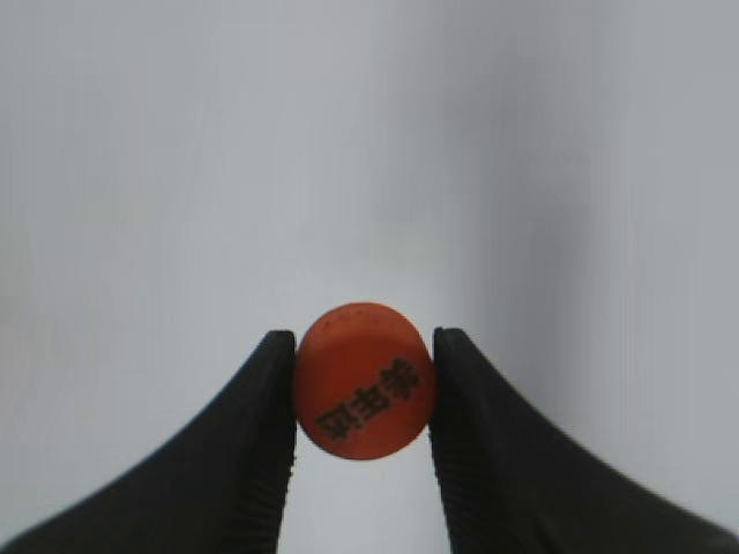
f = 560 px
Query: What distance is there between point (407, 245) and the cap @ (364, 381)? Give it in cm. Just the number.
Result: 21.2
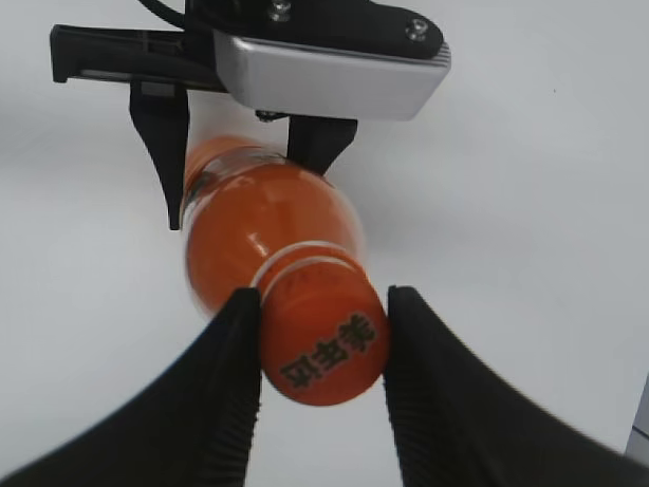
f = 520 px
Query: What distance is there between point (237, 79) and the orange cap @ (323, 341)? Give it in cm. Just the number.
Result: 8.4
